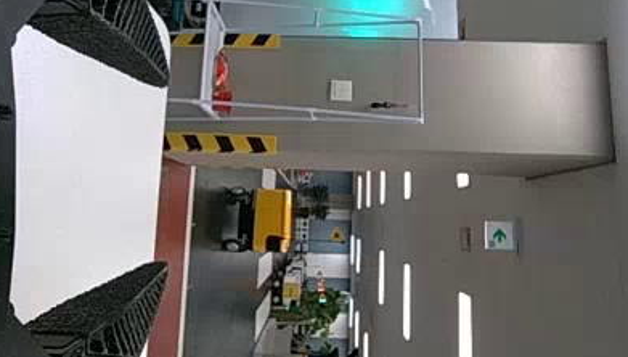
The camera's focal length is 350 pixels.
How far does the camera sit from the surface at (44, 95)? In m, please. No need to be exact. Approx. 0.3 m
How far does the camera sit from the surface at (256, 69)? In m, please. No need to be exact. Approx. 2.0 m
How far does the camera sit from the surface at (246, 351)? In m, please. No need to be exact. Approx. 5.6 m
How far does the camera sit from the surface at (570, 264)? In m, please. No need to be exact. Approx. 2.3 m
